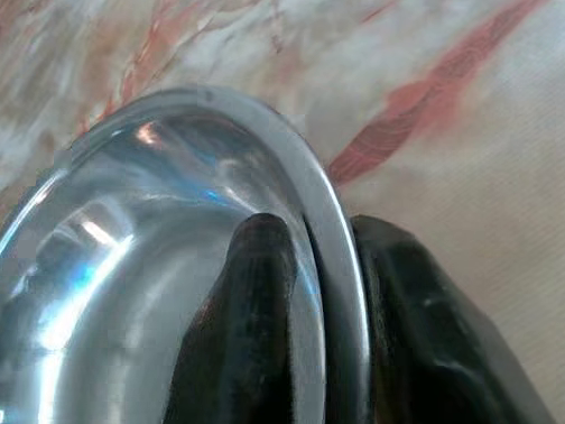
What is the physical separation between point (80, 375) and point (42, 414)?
18 mm

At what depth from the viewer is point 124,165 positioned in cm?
16.6

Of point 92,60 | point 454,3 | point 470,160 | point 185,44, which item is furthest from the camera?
point 92,60

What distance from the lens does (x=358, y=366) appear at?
0.071 m

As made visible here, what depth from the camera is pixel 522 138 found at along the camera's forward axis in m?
0.116

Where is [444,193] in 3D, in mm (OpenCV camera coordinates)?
(43, -5, 121)

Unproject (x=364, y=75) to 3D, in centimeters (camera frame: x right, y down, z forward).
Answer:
(2.9, -4.8, 15.7)

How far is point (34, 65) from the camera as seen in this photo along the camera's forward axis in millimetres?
394

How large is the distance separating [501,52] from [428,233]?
2.34 inches

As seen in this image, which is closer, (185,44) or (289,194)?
(289,194)

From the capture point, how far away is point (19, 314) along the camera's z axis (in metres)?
0.171

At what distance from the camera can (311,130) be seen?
0.157 metres

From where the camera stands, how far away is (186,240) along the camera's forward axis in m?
0.162

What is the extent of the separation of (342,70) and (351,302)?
0.111 meters

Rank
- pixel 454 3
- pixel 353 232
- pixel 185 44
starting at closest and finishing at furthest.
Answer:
pixel 353 232 → pixel 454 3 → pixel 185 44

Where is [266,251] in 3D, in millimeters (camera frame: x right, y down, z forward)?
(-3, 7, 78)

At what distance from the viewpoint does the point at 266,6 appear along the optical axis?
0.212m

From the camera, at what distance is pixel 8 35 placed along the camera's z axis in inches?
20.37

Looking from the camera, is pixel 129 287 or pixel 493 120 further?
pixel 129 287

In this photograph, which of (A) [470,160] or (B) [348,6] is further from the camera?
(B) [348,6]

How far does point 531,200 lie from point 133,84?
22.0 cm

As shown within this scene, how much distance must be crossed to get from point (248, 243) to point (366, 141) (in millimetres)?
76

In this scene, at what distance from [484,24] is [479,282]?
8.3 cm
